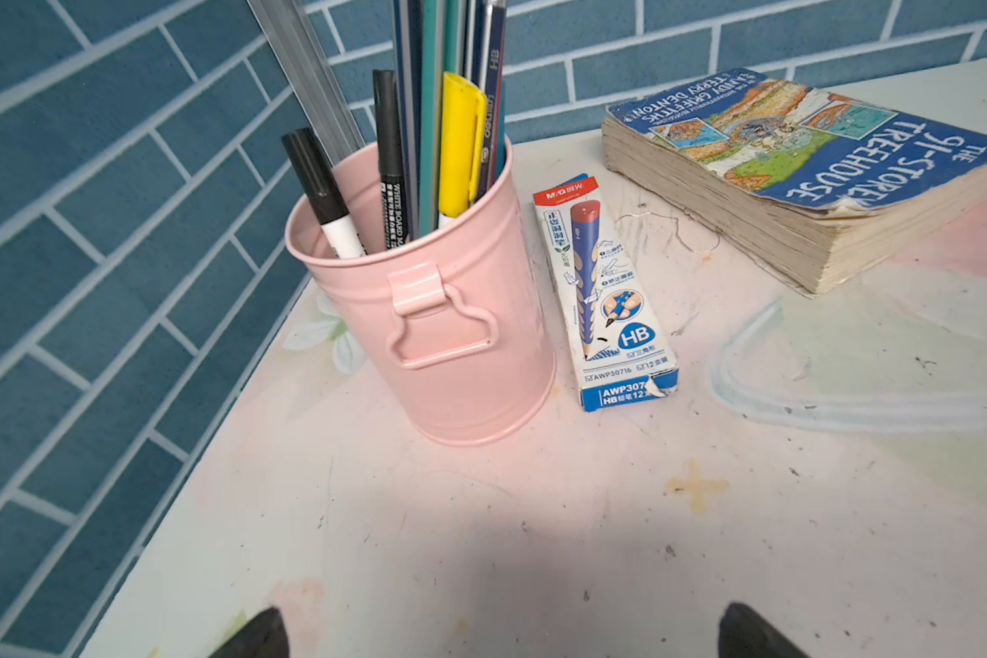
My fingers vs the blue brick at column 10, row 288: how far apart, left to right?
27.9 cm to the left

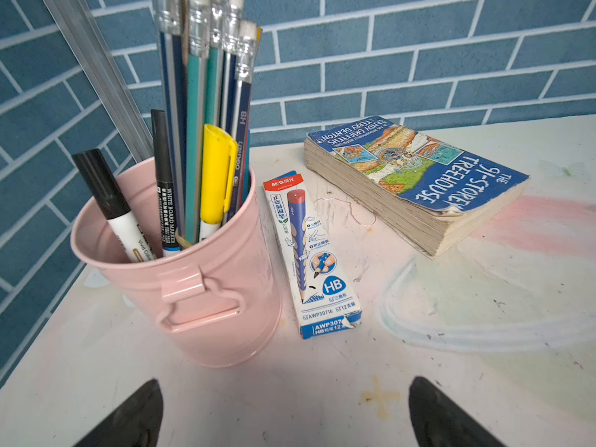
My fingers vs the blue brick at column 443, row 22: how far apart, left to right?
20.4 cm to the right

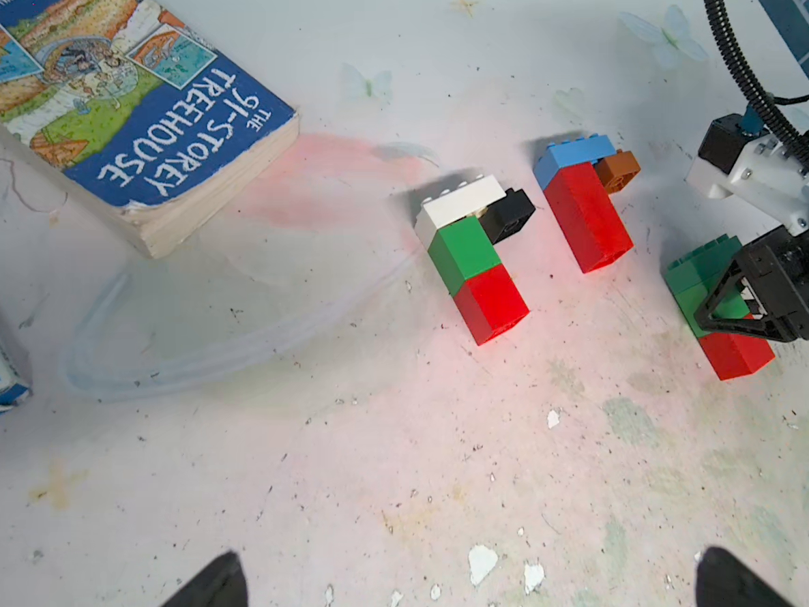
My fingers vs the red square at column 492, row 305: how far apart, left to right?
1.5 cm to the right

